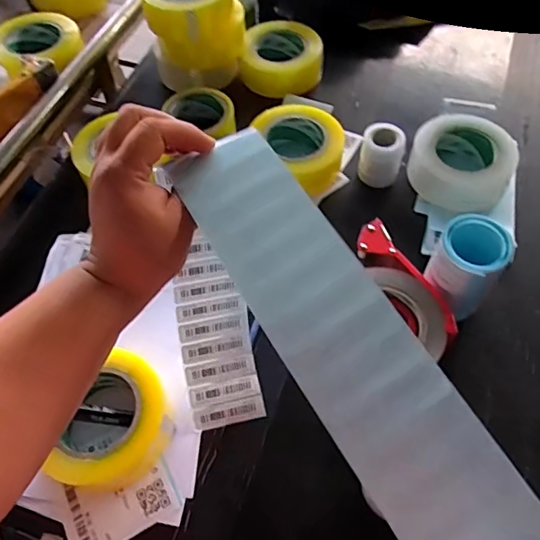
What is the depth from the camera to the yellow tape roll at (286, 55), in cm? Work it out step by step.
Edge pixels: (240, 60), (323, 60)
Actual size across the view ≈ 12.8 cm
Size in the image = 323 - 240 = 83 px
Focal length ≈ 500 px
Depth = focal length × actual size / size in the image = 500 × 12.8 / 83 = 77.1 cm
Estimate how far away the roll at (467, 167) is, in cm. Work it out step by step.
Edge pixels: (406, 163), (518, 163)
Actual size across the view ≈ 14.0 cm
Size in the image = 518 - 406 = 112 px
Depth = focal length × actual size / size in the image = 500 × 14.0 / 112 = 62.5 cm
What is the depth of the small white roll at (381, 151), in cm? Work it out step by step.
Edge pixels: (381, 122), (381, 188)
Actual size across the view ≈ 8.4 cm
Size in the image = 188 - 122 = 66 px
Depth = focal length × actual size / size in the image = 500 × 8.4 / 66 = 63.6 cm
